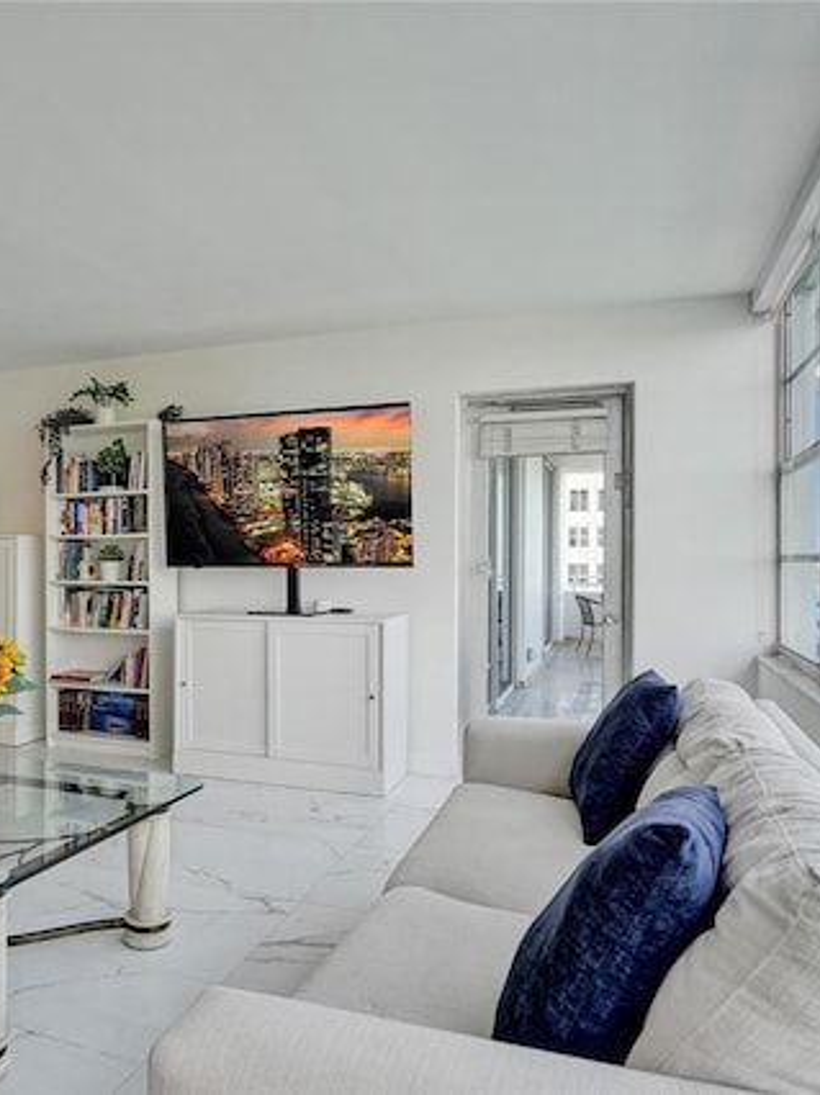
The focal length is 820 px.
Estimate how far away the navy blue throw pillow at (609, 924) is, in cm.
105.3
